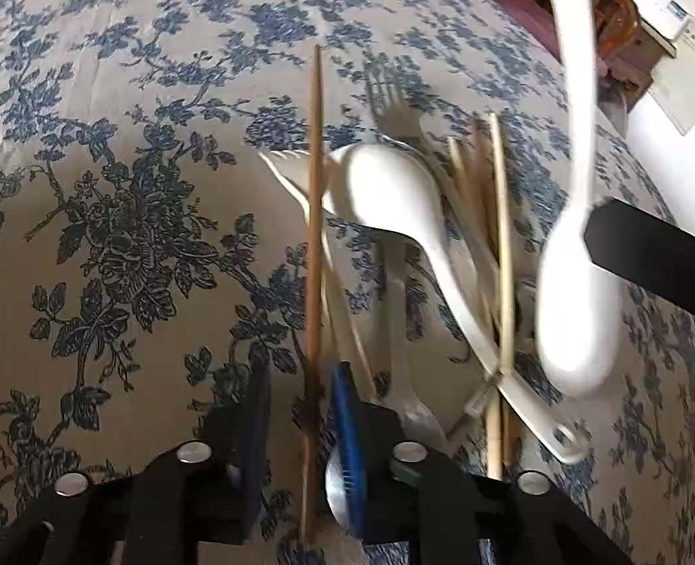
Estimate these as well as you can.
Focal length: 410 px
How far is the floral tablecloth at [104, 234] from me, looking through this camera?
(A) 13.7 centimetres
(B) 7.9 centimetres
A
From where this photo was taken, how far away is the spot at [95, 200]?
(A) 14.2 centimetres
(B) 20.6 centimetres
A
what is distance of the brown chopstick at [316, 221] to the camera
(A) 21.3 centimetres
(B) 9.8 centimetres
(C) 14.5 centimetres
C
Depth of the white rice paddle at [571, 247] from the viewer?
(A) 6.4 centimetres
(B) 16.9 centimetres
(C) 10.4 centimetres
C
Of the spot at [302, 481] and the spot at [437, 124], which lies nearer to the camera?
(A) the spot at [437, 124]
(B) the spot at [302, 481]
B
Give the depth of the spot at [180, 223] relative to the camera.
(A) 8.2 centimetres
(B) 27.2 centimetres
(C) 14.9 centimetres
C
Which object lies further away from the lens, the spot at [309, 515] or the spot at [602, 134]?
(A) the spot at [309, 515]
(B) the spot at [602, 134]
B
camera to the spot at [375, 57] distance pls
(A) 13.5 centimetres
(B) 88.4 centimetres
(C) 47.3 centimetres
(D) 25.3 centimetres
D
